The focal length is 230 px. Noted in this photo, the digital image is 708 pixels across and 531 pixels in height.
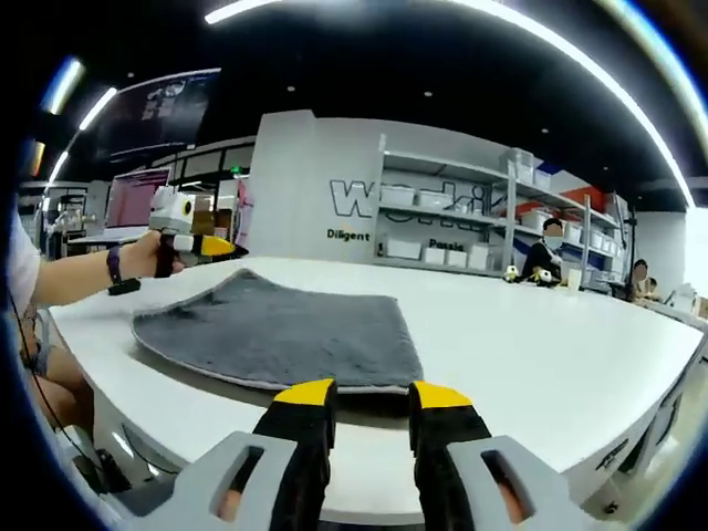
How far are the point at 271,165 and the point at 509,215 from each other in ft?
9.286

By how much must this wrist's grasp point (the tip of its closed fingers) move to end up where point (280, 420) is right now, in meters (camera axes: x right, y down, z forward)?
(-0.045, -0.001, -0.056)

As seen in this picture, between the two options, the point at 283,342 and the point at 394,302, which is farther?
the point at 394,302

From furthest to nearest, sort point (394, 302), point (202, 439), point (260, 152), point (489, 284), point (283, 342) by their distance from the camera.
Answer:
point (260, 152) > point (489, 284) > point (394, 302) > point (283, 342) > point (202, 439)

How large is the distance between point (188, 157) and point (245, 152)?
1292 mm

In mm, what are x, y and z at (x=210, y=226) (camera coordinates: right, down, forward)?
(-2168, -682, 2636)

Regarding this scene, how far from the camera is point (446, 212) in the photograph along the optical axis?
225.7cm

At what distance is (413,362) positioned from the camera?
0.225m

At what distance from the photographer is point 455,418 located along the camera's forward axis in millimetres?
72

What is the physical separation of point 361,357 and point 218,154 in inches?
169.96

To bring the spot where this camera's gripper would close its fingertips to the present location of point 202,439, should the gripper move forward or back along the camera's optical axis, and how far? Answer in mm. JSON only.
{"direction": "back", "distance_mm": 26}

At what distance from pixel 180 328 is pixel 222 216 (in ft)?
10.363

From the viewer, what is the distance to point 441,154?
270.8 cm

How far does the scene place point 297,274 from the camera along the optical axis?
30.85 inches

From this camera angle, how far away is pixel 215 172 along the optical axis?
9.974 ft

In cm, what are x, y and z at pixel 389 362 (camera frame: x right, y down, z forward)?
(2.1, 8.7, 22.6)

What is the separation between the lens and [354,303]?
426 millimetres

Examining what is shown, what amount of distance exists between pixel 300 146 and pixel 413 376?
2998 mm

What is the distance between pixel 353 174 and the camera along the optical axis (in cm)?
271.6

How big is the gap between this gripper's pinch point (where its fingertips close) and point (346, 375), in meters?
0.077

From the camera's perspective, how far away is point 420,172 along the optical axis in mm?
2665

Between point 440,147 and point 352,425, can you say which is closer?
point 352,425

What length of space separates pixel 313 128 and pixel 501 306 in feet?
9.860

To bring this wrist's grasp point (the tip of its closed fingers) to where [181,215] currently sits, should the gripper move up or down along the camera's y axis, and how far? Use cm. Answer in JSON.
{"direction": "up", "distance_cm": 15.4}

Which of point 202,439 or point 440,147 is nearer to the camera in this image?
point 202,439

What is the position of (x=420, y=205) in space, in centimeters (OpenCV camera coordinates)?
(58.3, -79.3, 251.0)

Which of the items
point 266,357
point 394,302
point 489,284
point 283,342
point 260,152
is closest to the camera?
point 266,357
